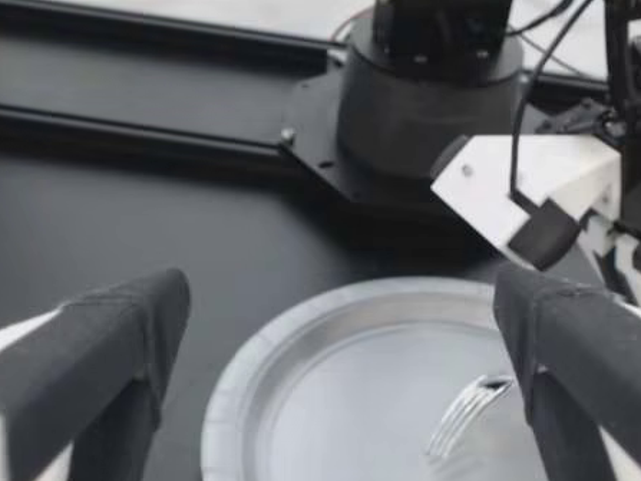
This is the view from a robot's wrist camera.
depth of point (x=317, y=121)
Answer in mm. No need to be exact.
=> Approximately 658 millimeters.
depth of point (x=205, y=173)
Answer in mm. No need to be exact.
=> Approximately 645 millimeters.
depth of point (x=245, y=29)
Answer in mm. No need to be exact.
=> Approximately 777 millimeters.
depth of point (x=52, y=69)
Answer in mm. No need to be exact.
=> Approximately 736 millimeters.
depth of point (x=352, y=438)
Answer in mm. No need to be exact.
=> Approximately 470 millimeters.
depth of point (x=254, y=464)
Answer in mm. No need to be exact.
=> Approximately 451 millimeters.
